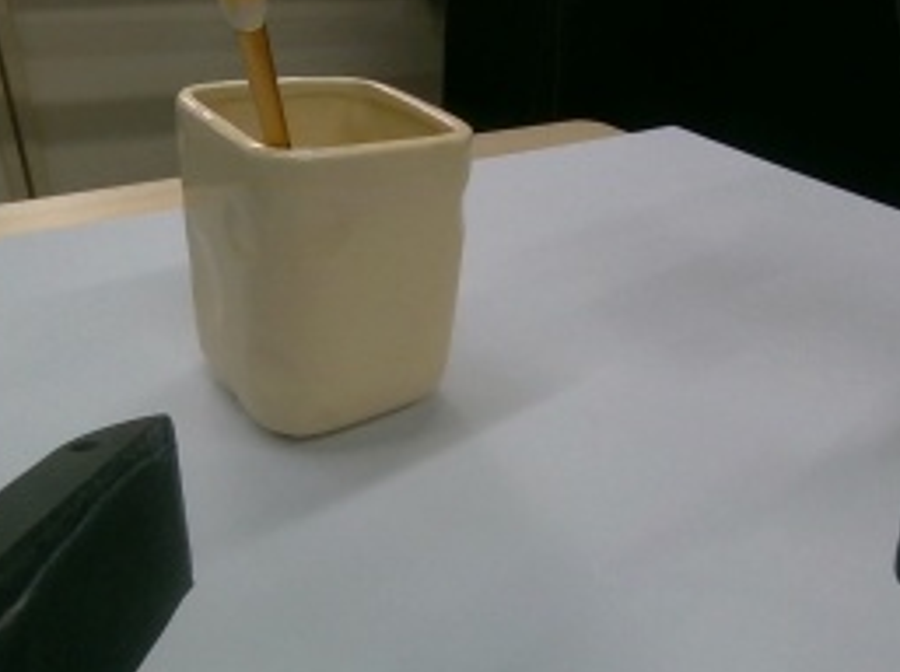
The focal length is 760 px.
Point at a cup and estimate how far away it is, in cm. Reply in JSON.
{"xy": [323, 218], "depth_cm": 22.9}
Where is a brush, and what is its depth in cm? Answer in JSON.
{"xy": [239, 15], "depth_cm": 19.0}
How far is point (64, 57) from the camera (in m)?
1.29
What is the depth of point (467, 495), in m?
0.27
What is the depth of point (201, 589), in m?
0.22
